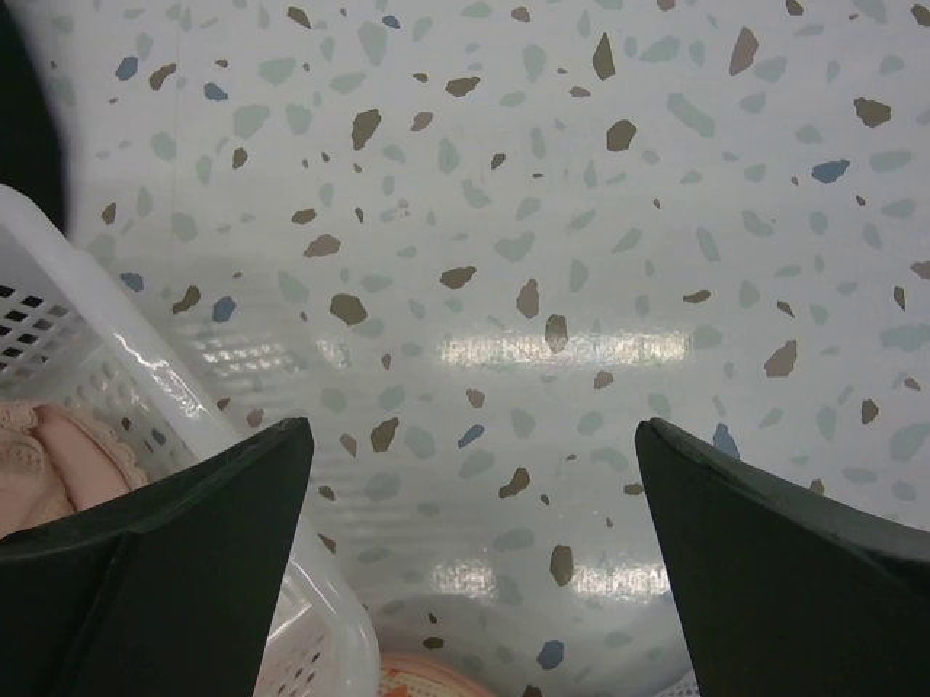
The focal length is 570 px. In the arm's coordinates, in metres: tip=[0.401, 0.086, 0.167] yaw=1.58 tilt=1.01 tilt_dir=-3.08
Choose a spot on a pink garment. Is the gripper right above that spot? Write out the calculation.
Pink garment: pixel (66, 463)
Where the gripper would land: (500, 428)
Gap right in the picture ≈ -0.199 m
Gap up in the picture ≈ -0.016 m
Picture right, in the arm's axes = (cos(yaw), sin(yaw)) = (cos(1.58), sin(1.58)) = (-0.009, 1.000)
Picture up, in the arm's axes = (-sin(yaw), cos(yaw)) = (-1.000, -0.009)
Move = gap right × picture right + gap up × picture up = -0.199 × (-0.009, 1.000) + (-0.016) × (-1.000, -0.009) = (0.018, -0.199) m
Goal = tip + move = (0.401, 0.086) + (0.018, -0.199) = (0.419, -0.113) m
Distance to move = √(0.018² + (-0.199)²) = 0.200 m
Lined up (within 0.02 m)? 0.200 ≥ 0.02, so no
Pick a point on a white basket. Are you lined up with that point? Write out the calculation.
White basket: pixel (79, 347)
Where the gripper would land: (500, 428)
Gap right in the picture ≈ -0.236 m
Gap up in the picture ≈ 0.044 m
Picture right, in the arm's axes = (cos(yaw), sin(yaw)) = (cos(1.58), sin(1.58)) = (-0.009, 1.000)
Picture up, in the arm's axes = (-sin(yaw), cos(yaw)) = (-1.000, -0.009)
Move = gap right × picture right + gap up × picture up = -0.236 × (-0.009, 1.000) + 0.044 × (-1.000, -0.009) = (-0.042, -0.236) m
Goal = tip + move = (0.401, 0.086) + (-0.042, -0.236) = (0.359, -0.150) m
Distance to move = √((-0.042)² + (-0.236)²) = 0.240 m
Lined up (within 0.02 m)? 0.240 ≥ 0.02, so no
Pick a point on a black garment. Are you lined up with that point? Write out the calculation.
Black garment: pixel (31, 144)
Where the gripper would land: (500, 428)
Gap right in the picture ≈ -0.261 m
Gap up in the picture ≈ 0.157 m
Picture right, in the arm's axes = (cos(yaw), sin(yaw)) = (cos(1.58), sin(1.58)) = (-0.009, 1.000)
Picture up, in the arm's axes = (-sin(yaw), cos(yaw)) = (-1.000, -0.009)
Move = gap right × picture right + gap up × picture up = -0.261 × (-0.009, 1.000) + 0.157 × (-1.000, -0.009) = (-0.155, -0.262) m
Goal = tip + move = (0.401, 0.086) + (-0.155, -0.262) = (0.246, -0.176) m
Distance to move = √((-0.155)² + (-0.262)²) = 0.304 m
Lined up (within 0.02 m)? 0.304 ≥ 0.02, so no
